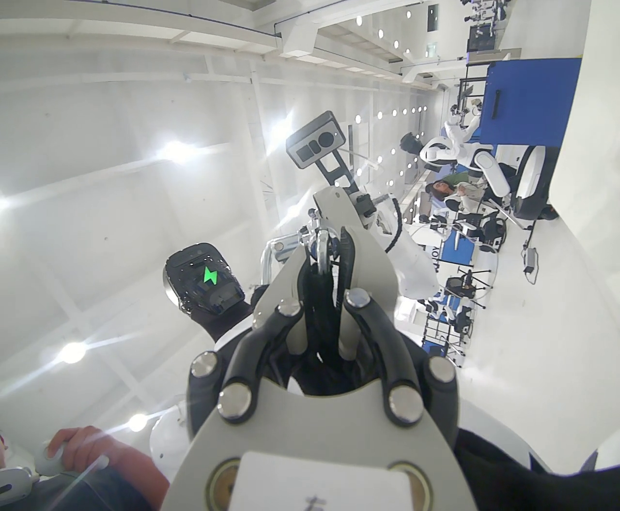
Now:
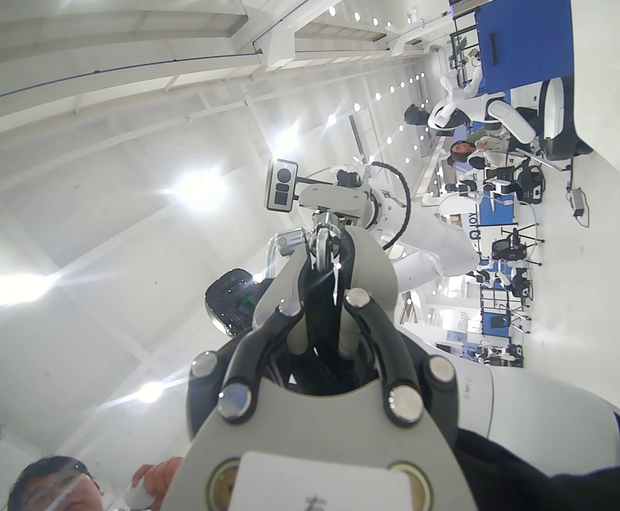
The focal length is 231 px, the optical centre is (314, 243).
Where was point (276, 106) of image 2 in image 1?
[281, 94]
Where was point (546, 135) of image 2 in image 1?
[518, 194]
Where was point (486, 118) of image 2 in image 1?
[471, 164]
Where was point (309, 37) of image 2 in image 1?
[330, 37]
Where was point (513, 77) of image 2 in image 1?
[505, 135]
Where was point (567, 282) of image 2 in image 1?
[503, 329]
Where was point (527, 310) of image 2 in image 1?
[463, 346]
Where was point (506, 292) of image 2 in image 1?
[449, 326]
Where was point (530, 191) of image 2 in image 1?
[491, 240]
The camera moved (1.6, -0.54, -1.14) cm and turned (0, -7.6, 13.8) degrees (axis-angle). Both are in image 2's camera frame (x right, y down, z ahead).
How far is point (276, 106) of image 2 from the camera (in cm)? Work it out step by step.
In image 1: (281, 94)
Lens distortion: small
With the camera's turn undone = (281, 94) rotated by (0, 7.6, -13.8) degrees = (278, 105)
Disparity in x = 278 - 276 = 2 px, too small to triangulate
Estimated depth: about 428.5 cm
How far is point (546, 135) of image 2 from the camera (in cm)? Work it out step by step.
In image 1: (518, 194)
Lens distortion: too large to triangulate
Estimated depth: about 163.3 cm
